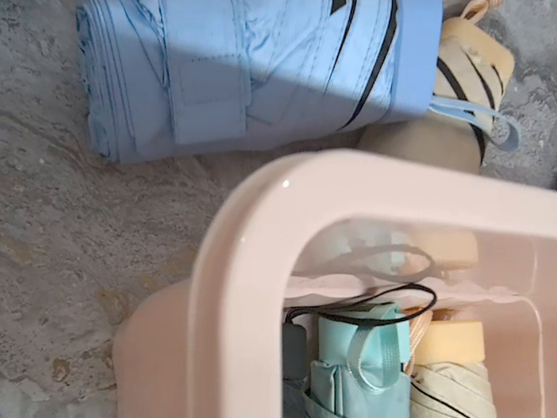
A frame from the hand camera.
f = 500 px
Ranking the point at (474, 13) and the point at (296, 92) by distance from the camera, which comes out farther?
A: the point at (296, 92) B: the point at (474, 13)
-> B
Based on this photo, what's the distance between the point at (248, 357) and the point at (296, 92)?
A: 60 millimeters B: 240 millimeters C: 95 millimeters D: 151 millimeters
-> D
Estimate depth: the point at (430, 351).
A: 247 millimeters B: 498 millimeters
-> A
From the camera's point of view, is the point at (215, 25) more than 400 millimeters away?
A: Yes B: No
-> B
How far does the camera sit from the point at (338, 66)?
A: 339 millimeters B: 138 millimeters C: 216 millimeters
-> C
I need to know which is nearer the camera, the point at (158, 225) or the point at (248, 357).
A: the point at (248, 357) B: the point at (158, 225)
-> A
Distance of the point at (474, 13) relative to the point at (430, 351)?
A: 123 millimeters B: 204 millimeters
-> B
